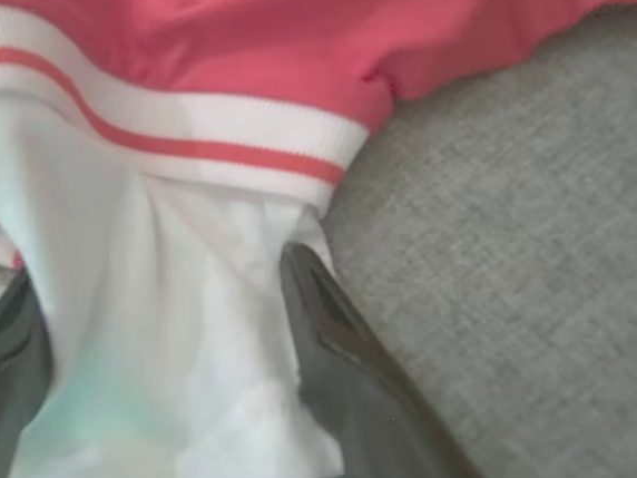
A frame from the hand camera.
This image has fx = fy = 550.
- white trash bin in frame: no
- the sleeve seen at [150, 353] distance from the spot at pixel [382, 335]: 4 cm
